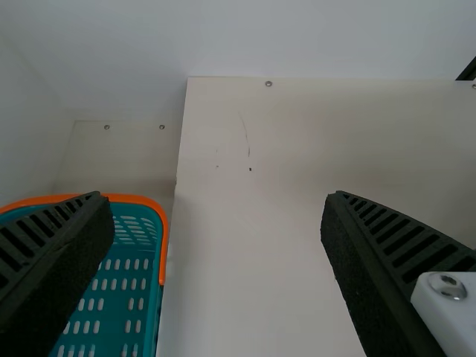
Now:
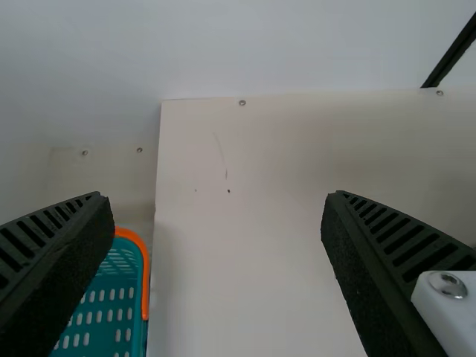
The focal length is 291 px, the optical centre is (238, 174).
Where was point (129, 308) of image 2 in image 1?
[143, 278]
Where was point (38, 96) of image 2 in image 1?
[67, 65]
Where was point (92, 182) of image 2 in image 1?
[114, 156]
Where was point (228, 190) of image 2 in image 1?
[250, 169]
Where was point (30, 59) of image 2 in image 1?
[64, 26]
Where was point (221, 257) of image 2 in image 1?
[239, 234]
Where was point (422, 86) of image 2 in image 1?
[457, 79]
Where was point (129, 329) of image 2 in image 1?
[142, 298]
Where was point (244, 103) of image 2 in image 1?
[270, 84]
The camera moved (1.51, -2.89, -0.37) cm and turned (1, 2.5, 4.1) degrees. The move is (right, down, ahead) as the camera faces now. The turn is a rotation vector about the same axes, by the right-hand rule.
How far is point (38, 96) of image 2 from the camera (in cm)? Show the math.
In image 1: (67, 65)
Lens distortion: small
Corrected for the turn = (67, 65) rotated by (-1, -2.5, -4.1) degrees = (43, 81)
Parallax in y = 81 - 96 = -15 px
Pixels from centre = 81 - 174 = -93 px
Depth = (focal length * move down - pixels from centre * move ahead) / parallax = (291 * (-2.89) - (-93) * (-0.37)) / (-15) = (-840.99 - 34.41) / (-15) = -875.4 / (-15) = 58.4 cm
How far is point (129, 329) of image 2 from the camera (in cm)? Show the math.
In image 1: (142, 298)
Lens distortion: small
Corrected for the turn = (142, 298) rotated by (-1, -2.5, -4.1) degrees = (136, 313)
Parallax in y = 313 - 329 = -16 px
Pixels from centre = 313 - 174 = 139 px
Depth = (focal length * move down - pixels from centre * move ahead) / parallax = (291 * (-2.89) - 139 * (-0.37)) / (-16) = (-840.99 - (-51.43)) / (-16) = -789.56 / (-16) = 49.3 cm
